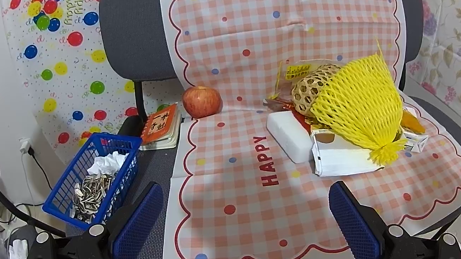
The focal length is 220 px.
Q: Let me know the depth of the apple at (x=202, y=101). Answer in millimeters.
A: Around 440 millimetres.
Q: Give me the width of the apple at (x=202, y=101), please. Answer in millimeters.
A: Around 79 millimetres.
